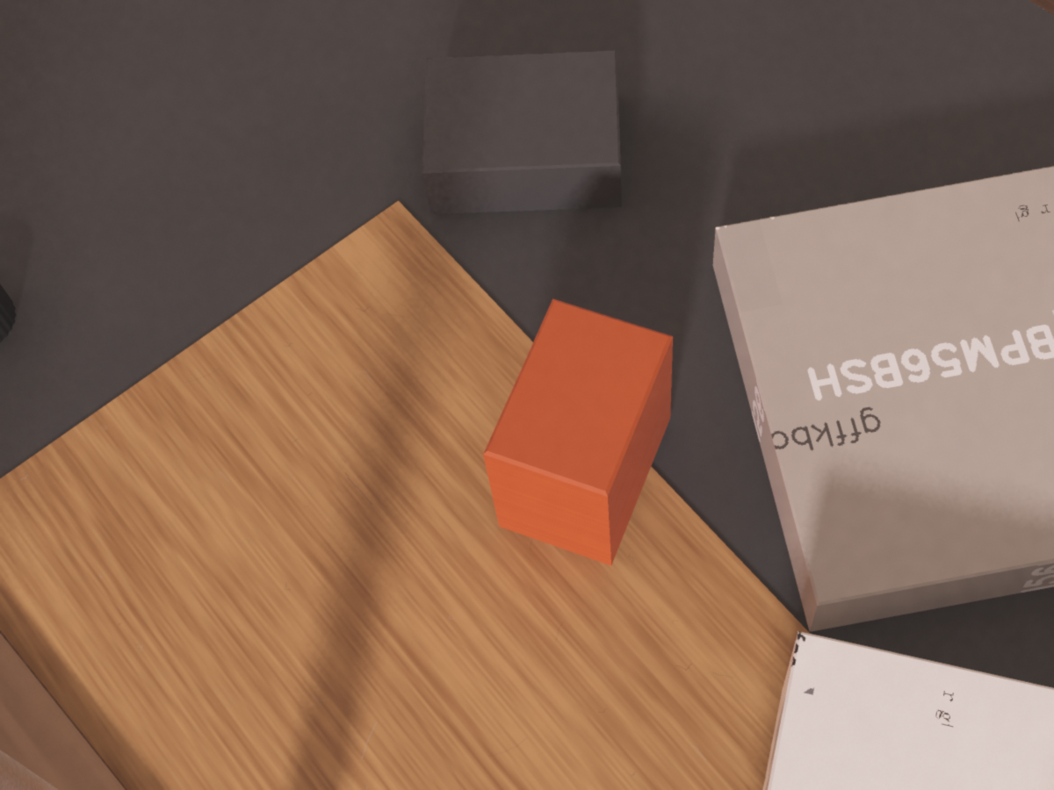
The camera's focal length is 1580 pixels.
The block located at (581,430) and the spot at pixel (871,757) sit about 12.5 cm from each other.
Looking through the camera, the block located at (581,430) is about 47.0 cm away.
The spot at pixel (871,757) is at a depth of 42.1 cm.
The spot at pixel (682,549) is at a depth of 51.4 cm.
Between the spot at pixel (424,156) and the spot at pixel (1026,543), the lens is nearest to the spot at pixel (1026,543).
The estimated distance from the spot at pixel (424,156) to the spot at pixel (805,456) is 17.4 cm.
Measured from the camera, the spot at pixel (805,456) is 49.9 cm away.
